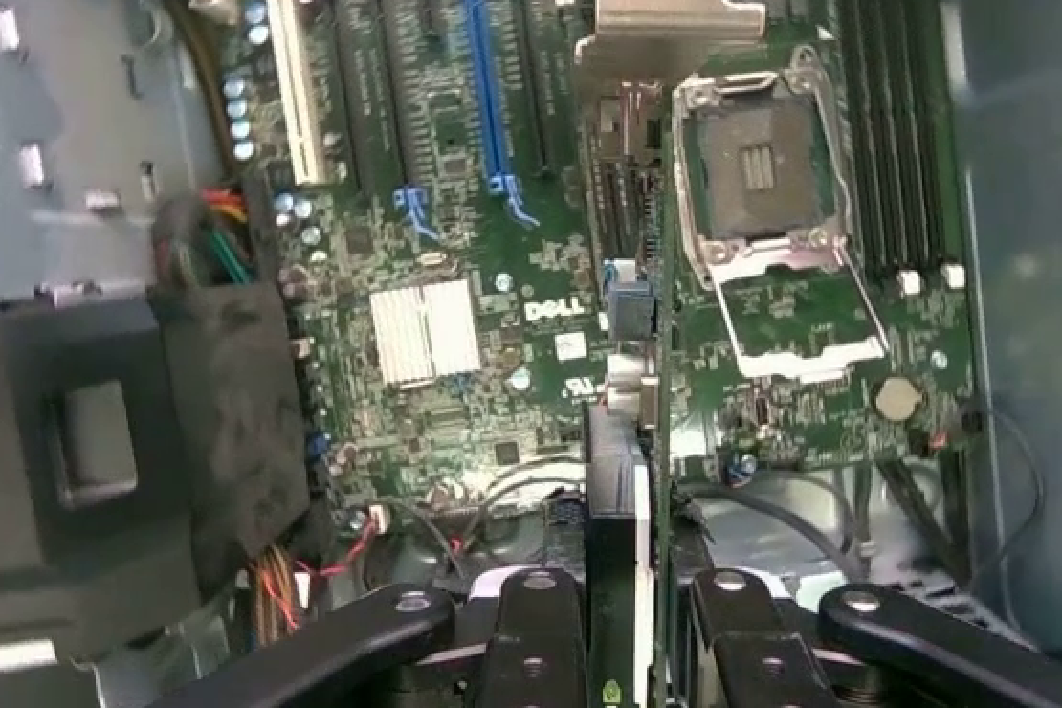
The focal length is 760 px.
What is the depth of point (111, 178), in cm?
25.4
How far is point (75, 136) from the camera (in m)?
0.237
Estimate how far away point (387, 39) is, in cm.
33.2
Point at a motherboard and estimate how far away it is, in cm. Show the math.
Location: (460, 184)
Edge pixels: (247, 197), (947, 123)
Size in the image = sqrt((947 - 247)**2 + (197 - 123)**2) = 704 px
Actual size ~ 31.1 cm
Depth = focal length * actual size / size in the image = 760 * 31.1 / 704 = 33.6 cm
